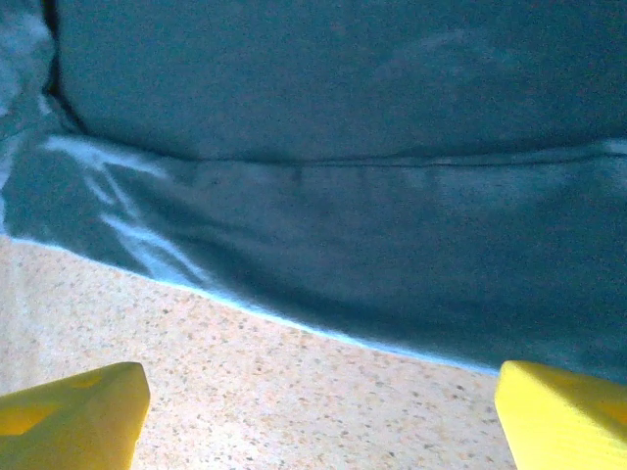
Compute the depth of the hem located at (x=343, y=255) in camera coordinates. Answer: approximately 177 mm
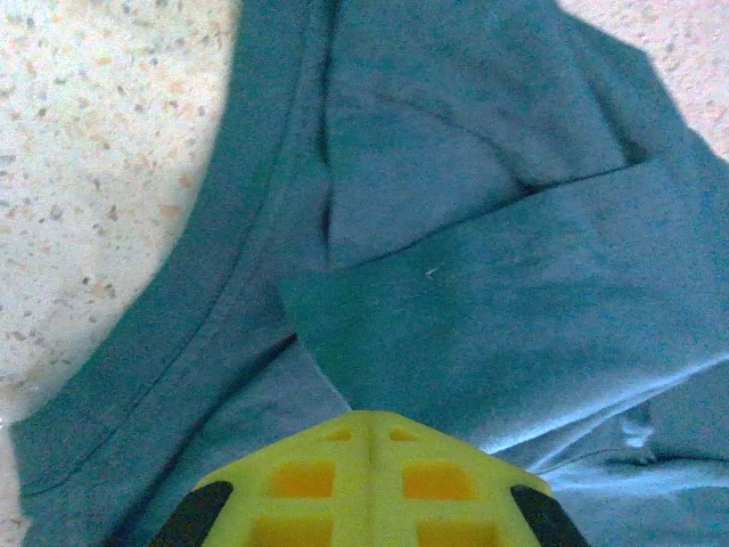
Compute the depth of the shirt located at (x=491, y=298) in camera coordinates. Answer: approximately 149 mm
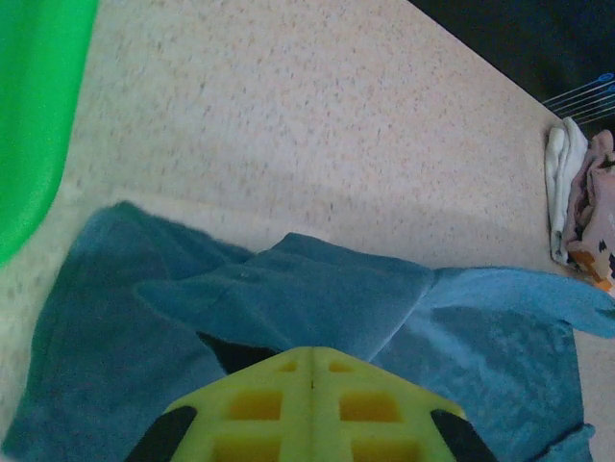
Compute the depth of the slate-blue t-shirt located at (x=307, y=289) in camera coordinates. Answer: approximately 224 mm
